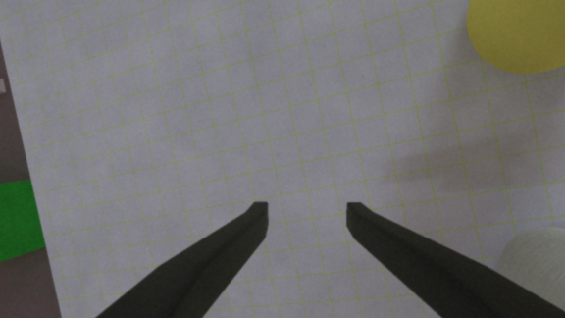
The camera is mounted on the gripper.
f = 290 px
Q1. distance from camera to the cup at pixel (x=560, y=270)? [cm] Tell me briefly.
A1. Approximately 12.3 centimetres.

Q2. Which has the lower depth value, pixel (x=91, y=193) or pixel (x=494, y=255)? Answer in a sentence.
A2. Pixel (x=494, y=255) sits closer.

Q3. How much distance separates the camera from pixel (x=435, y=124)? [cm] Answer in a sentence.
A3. The depth is 18.4 centimetres.

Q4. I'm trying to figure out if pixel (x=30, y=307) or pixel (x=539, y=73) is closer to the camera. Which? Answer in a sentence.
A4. Pixel (x=539, y=73) is nearer the lens.

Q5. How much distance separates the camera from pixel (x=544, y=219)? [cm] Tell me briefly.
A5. Roughly 17.1 centimetres from the viewpoint.

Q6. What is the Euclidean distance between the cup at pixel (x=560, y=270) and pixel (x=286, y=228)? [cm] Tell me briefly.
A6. Around 15.2 centimetres, point to point.

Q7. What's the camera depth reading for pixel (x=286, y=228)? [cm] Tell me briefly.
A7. Roughly 21.6 centimetres from the viewpoint.

